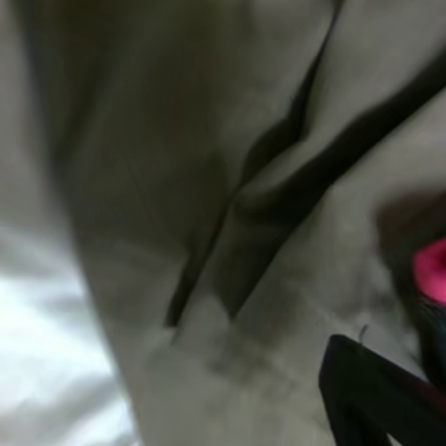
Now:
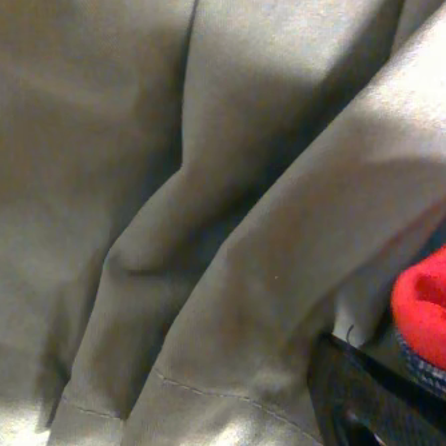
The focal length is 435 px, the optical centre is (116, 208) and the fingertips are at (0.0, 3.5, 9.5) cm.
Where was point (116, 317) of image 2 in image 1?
[237, 245]
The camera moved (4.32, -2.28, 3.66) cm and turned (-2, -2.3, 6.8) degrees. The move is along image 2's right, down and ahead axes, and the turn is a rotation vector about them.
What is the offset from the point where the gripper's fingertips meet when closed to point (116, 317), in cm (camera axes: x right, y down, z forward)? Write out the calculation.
In image 1: (237, 245)
Lens distortion: small
Without the rotation = (237, 245) rotated by (2, 2.3, -6.8) degrees = (258, 214)
Parallax in x = 258 - 116 = 142 px
Pixels from centre = 258 - 116 = 142 px
Depth = (focal length × move right - pixels from centre × move ahead) / parallax = (435 × 4.32 - 142 × 3.66) / 142 = (1879.2 - 519.72) / 142 = 1359.48 / 142 = 9.6 cm
Right of the camera = (x - centre x) × depth / focal length = (116 - 116) × 9.6 / 435 = 0.0 cm
Down from the camera = (y - centre y) × depth / focal length = (317 - 208) × 9.6 / 435 = 2.4 cm
Offset = (right, down, depth) - fingertips = (0.0, 2.4, 9.6) - (0.0, 3.5, 9.5) = (0.0, -1.1, 0.1) cm
Between the fingers? maybe
